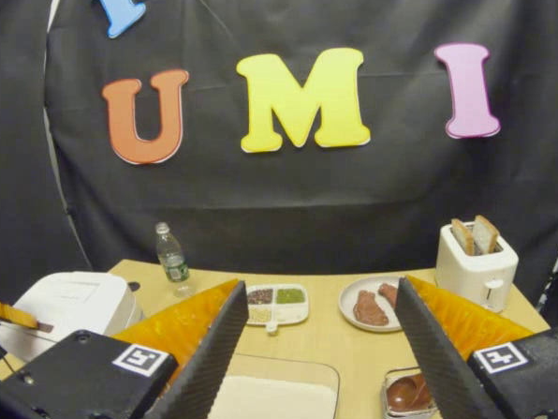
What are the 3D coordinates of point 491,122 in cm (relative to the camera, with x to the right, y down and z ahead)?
(61.0, -26.8, 67.3)

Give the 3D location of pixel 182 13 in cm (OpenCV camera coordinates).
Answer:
(-32.4, -64.7, 69.0)

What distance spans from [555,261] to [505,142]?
0.607 m

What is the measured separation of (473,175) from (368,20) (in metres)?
0.603

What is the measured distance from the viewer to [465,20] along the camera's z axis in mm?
579

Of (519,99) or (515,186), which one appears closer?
(519,99)

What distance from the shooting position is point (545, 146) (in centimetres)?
63.9

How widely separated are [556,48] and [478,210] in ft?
2.266

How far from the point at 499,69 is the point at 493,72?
25 millimetres

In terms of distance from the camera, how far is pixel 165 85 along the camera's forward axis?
2.525 ft

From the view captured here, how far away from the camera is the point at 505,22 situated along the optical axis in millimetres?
532

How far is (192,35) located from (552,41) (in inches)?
45.80

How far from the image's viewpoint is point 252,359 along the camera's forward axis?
527mm

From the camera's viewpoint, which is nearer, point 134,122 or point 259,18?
point 259,18

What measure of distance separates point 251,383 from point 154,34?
102.9cm

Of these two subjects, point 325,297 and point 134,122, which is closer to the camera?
point 325,297

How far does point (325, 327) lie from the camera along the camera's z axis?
60.2 centimetres

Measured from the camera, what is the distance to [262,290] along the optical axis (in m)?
0.752

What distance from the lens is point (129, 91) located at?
30.17 inches

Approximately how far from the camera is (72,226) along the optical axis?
0.924m

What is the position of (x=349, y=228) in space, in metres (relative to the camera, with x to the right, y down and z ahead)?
(0.202, 0.064, 0.853)
